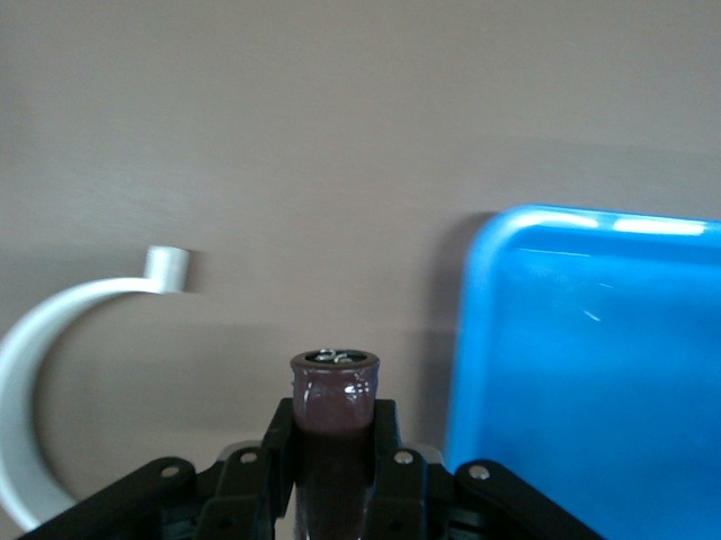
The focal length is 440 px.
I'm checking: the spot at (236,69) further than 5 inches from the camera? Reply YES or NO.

YES

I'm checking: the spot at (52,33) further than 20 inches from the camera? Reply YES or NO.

NO

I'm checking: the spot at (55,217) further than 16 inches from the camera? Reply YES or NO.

NO

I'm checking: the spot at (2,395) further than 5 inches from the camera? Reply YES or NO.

YES

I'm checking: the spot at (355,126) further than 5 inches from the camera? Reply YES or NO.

YES

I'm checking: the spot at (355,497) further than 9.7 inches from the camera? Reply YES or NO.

NO

